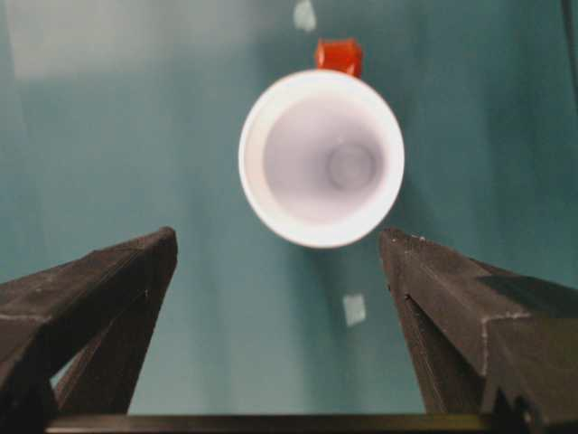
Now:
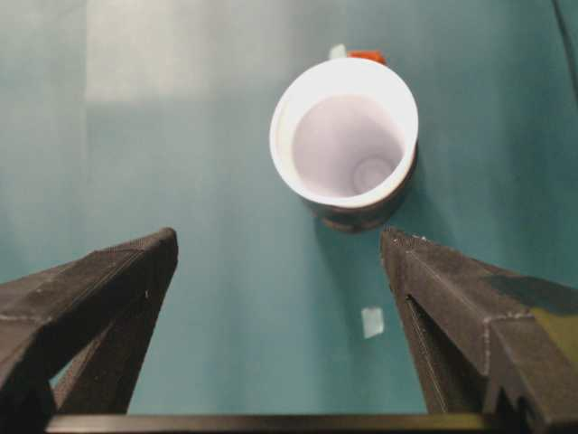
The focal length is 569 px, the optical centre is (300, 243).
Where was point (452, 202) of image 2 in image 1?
[434, 180]
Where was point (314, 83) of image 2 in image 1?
[285, 92]
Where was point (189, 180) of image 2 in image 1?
[148, 167]
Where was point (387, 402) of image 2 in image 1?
[371, 384]
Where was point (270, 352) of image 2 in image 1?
[254, 344]
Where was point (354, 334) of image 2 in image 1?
[336, 321]
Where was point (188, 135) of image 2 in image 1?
[140, 113]
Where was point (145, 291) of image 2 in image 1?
on the gripper
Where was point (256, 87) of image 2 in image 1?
[211, 51]
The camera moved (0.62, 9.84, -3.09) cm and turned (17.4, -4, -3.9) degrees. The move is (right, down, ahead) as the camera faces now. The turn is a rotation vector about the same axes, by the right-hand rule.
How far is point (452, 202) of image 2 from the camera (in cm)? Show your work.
In image 1: (434, 180)
Lens distortion: small
Corrected for the turn = (434, 180) rotated by (-17.4, 4, 3.9) degrees = (477, 366)
Parallax in y = 366 - 202 = 164 px
Pixels from centre = 366 - 243 = 123 px
Depth = (focal length * move down - pixels from centre * move ahead) / parallax = (569 * 9.84 - 123 * (-3.09)) / 164 = (5598.96 - (-380.07)) / 164 = 5979.03 / 164 = 36.5 cm
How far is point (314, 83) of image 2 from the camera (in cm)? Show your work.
In image 1: (285, 92)
Lens distortion: small
Corrected for the turn = (285, 92) rotated by (-17.4, 4, 3.9) degrees = (329, 269)
Parallax in y = 269 - 83 = 186 px
Pixels from centre = 269 - 243 = 26 px
Depth = (focal length * move down - pixels from centre * move ahead) / parallax = (569 * 9.84 - 26 * (-3.09)) / 186 = (5598.96 - (-80.34)) / 186 = 5679.3 / 186 = 30.5 cm
